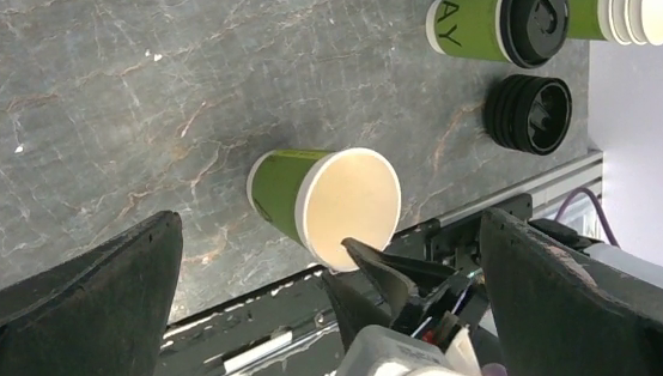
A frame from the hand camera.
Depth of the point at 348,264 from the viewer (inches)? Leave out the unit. 15
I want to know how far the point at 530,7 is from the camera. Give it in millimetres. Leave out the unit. 432
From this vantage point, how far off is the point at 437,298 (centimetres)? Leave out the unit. 26
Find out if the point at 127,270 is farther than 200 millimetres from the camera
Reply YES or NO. NO
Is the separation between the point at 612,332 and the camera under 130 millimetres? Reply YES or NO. YES
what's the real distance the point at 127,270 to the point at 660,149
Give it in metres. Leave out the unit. 0.82
